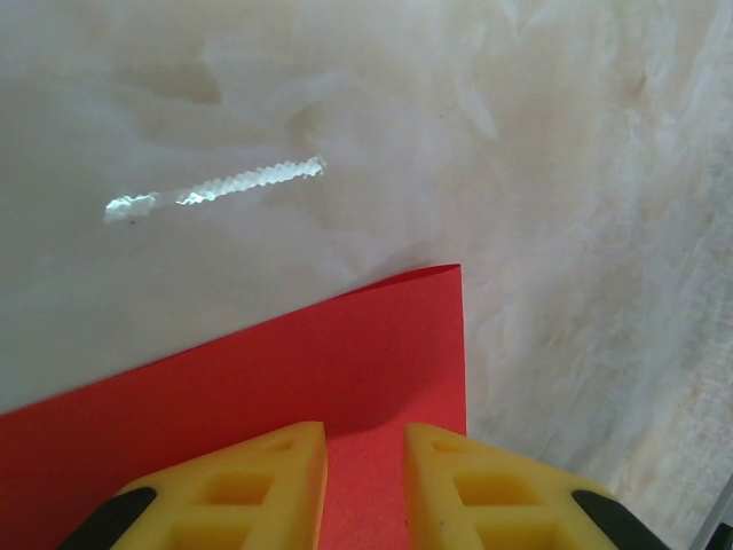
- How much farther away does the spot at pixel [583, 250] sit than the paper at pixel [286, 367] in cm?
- The front-to-back separation from the paper at pixel [286, 367] back to the spot at pixel [583, 250] is 6.7 centimetres.
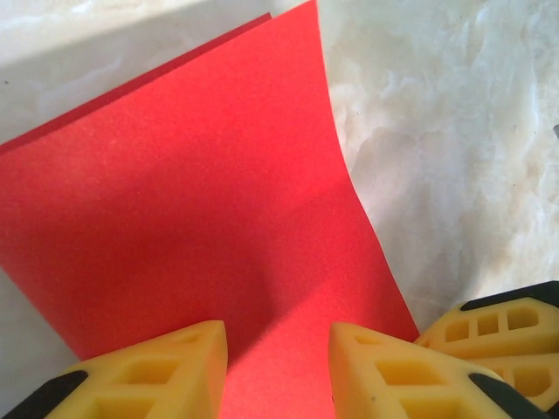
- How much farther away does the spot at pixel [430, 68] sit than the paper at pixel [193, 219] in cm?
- The front-to-back separation from the paper at pixel [193, 219] back to the spot at pixel [430, 68] is 6.2 centimetres.
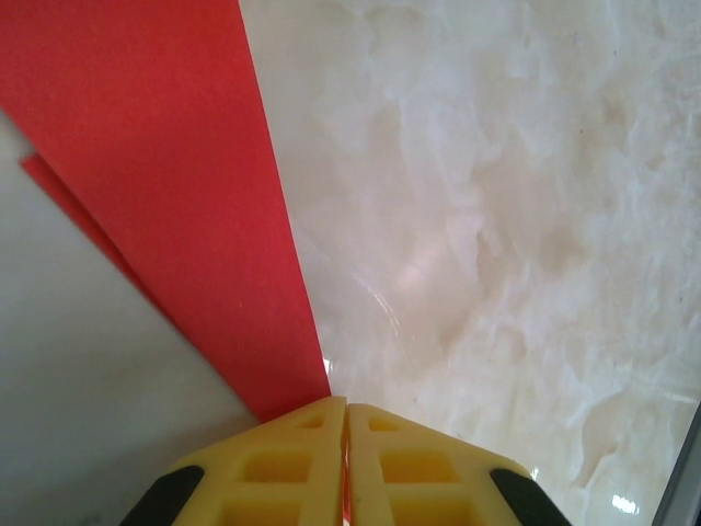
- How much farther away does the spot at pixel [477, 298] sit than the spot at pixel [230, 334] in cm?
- The front-to-back separation from the spot at pixel [230, 334] back to the spot at pixel [477, 298] is 4.3 centimetres.
